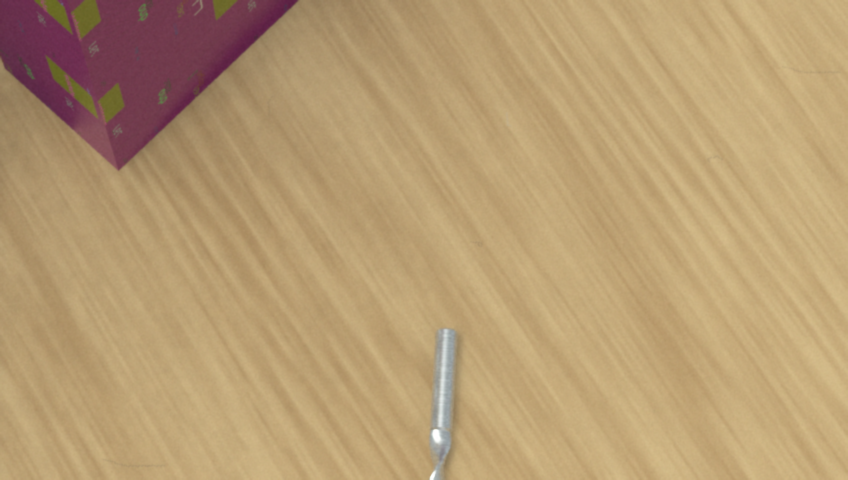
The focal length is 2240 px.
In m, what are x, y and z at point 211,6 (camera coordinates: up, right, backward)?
(0.078, -0.071, -0.750)

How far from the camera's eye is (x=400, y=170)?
0.788m

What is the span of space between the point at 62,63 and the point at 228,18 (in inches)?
2.70

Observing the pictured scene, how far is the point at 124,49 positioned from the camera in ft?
2.355

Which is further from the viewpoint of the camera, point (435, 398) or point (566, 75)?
point (566, 75)

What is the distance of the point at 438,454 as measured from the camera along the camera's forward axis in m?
0.747

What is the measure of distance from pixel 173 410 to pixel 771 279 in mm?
211

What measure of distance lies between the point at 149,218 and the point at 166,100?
1.64 inches

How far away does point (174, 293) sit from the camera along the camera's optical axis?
2.530 ft

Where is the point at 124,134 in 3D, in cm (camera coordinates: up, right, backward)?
(3.6, -10.3, -76.7)

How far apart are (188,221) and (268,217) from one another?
0.092ft

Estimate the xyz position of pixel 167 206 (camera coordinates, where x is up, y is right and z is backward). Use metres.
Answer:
(0.012, -0.090, -0.782)

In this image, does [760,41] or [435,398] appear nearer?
[435,398]

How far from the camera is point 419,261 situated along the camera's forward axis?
77.7 centimetres

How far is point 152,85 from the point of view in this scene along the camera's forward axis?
757mm

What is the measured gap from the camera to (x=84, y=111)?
0.755 m

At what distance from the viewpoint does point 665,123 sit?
31.34 inches

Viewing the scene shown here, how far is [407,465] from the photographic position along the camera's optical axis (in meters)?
0.751

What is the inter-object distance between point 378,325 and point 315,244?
0.037m

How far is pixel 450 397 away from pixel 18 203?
167mm
